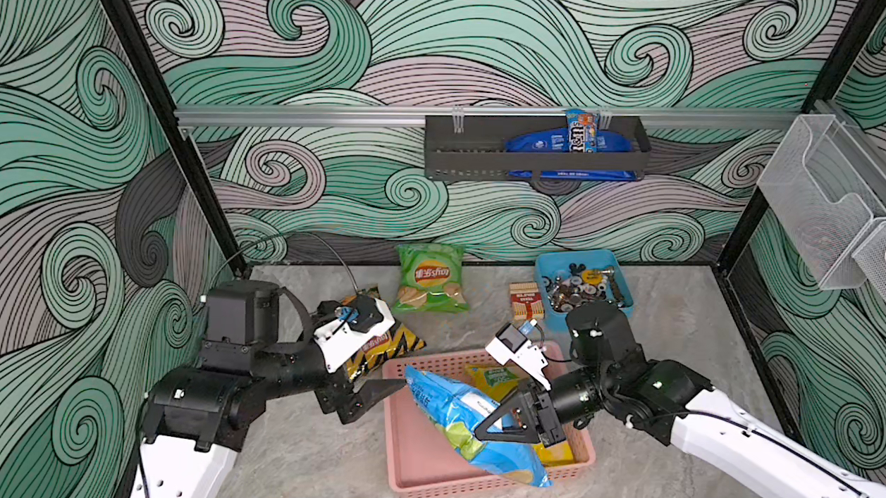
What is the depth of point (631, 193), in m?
1.130
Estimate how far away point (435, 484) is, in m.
0.817
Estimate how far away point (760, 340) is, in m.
1.143
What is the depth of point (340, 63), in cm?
91.6
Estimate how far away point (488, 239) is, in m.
1.228
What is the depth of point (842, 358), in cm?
91.0
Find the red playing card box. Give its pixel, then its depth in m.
(527, 304), 1.135 m
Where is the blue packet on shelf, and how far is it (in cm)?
(544, 140), 94.7 cm
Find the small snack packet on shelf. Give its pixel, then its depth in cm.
(582, 122), 92.5 cm
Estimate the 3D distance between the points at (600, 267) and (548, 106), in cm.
41.5
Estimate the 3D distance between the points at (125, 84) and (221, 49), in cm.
16.9
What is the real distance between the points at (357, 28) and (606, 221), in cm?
67.0
